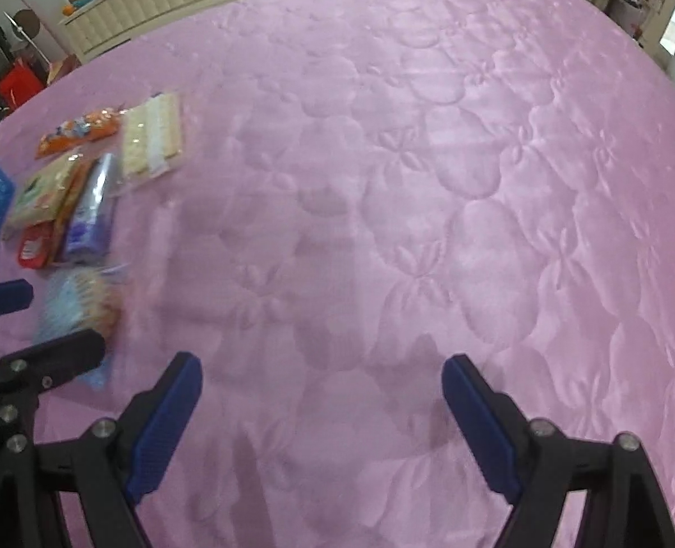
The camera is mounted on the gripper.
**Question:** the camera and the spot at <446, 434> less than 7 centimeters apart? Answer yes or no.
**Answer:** No.

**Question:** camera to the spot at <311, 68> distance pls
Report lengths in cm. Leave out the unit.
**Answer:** 21.5

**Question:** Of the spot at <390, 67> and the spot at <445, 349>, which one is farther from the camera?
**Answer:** spot at <390, 67>

